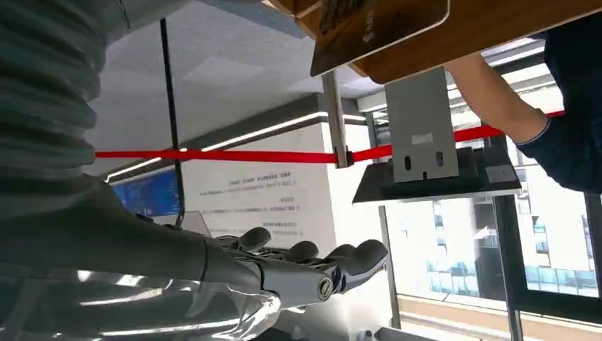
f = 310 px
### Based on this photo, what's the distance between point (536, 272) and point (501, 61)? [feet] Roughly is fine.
Approx. 7 feet.

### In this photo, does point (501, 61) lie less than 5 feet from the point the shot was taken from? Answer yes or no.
No.

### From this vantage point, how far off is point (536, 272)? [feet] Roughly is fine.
Approx. 10 feet.

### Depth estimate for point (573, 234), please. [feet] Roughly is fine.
Approx. 9 feet.

